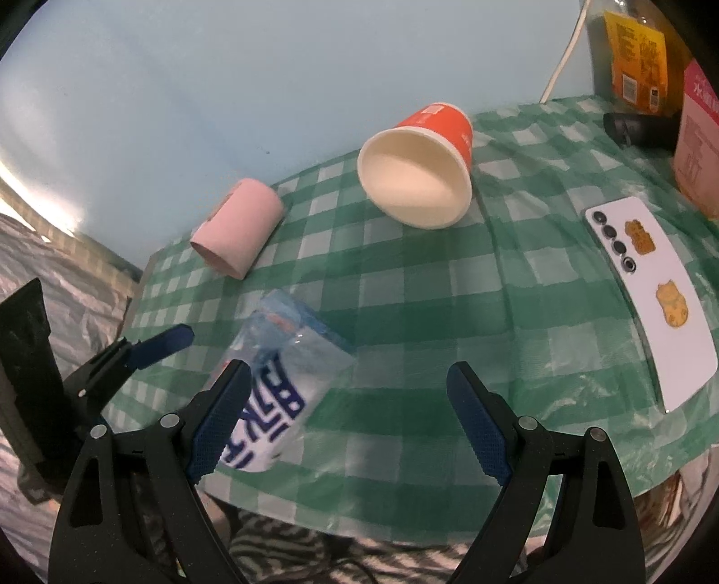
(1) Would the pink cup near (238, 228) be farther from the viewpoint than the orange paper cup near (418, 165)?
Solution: Yes.
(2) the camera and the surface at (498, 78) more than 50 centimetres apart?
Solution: No.
